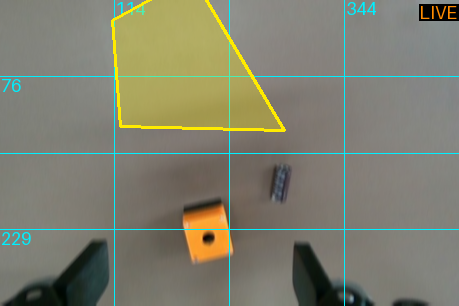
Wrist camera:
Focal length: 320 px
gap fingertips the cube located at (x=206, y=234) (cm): 40.3
